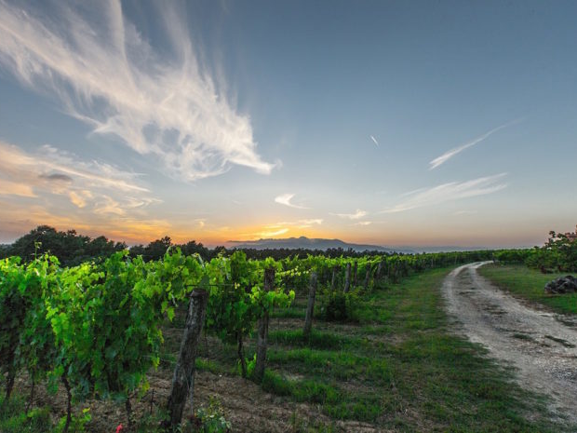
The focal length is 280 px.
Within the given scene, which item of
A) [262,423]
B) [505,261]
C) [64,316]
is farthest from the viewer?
[505,261]

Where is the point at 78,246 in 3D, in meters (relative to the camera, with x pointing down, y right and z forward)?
(3.47, -23.86, 32.21)

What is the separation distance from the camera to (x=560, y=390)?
6524 mm

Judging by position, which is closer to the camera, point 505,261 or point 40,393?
point 40,393

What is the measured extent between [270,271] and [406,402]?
399cm

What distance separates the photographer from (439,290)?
21.9 metres

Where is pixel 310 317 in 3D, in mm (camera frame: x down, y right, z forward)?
(3717, 793, 10355)

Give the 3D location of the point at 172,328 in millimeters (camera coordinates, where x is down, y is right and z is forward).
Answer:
(4561, -4703, 11511)

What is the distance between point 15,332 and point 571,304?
2234cm

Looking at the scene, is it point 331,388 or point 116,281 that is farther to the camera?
point 331,388

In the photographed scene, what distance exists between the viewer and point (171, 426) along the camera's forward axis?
395 cm

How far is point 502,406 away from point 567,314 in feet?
39.3

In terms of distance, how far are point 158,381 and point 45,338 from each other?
2.57 m

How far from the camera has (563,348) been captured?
30.2ft

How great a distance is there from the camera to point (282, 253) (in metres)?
49.9

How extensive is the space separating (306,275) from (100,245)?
28218mm

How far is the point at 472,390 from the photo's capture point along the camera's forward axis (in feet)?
21.2

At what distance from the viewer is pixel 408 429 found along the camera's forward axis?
502cm

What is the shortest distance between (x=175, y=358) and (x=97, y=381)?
416 cm

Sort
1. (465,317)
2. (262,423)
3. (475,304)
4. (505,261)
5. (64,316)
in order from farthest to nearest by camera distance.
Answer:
(505,261)
(475,304)
(465,317)
(262,423)
(64,316)

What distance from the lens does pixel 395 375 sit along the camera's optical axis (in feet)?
23.6

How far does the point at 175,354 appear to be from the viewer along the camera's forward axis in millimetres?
8513

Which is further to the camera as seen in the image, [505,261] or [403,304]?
[505,261]
